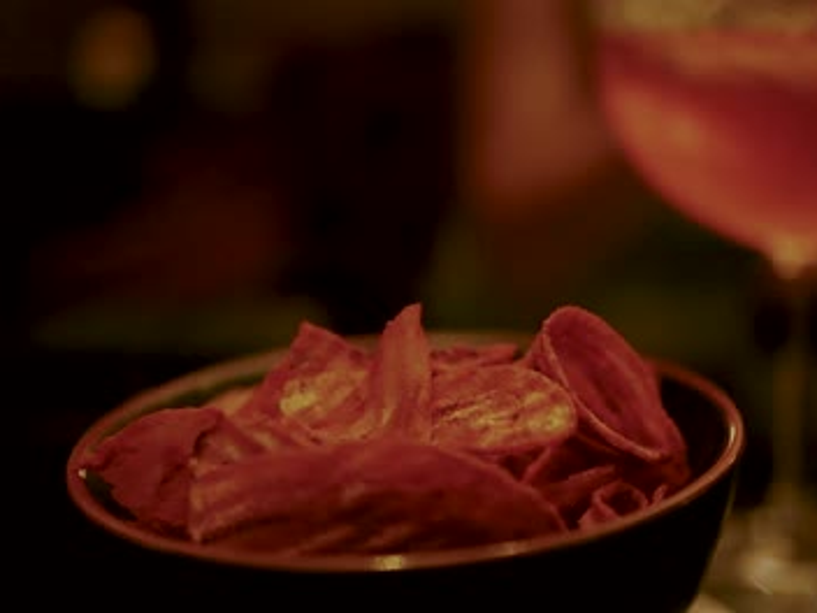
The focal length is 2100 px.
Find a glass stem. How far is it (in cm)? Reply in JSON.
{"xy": [792, 402], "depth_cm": 53.7}
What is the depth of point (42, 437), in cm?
55.4
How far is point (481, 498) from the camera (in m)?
0.340
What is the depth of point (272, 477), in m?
0.339
